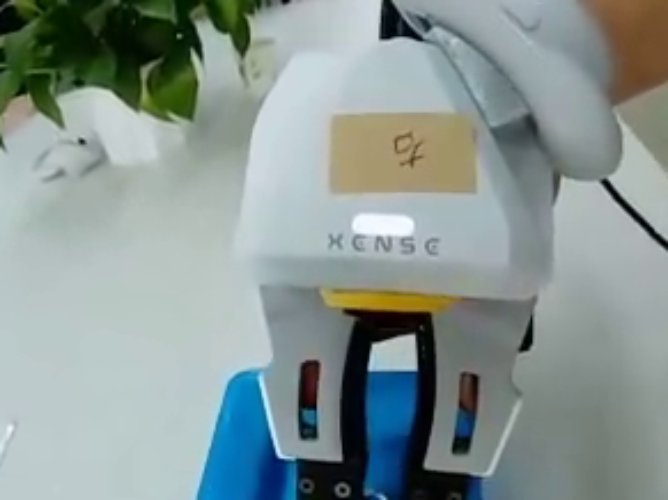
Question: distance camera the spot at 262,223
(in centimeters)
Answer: Roughly 8.8 cm.

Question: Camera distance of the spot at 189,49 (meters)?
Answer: The spot at 189,49 sits about 0.484 m away.

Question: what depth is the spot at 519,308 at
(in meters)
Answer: 0.135 m, roughly.

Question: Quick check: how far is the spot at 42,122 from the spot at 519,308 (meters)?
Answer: I get 1.105 m.

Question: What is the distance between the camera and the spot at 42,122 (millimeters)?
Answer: Roughly 923 mm.

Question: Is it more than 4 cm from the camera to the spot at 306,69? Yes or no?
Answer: Yes.

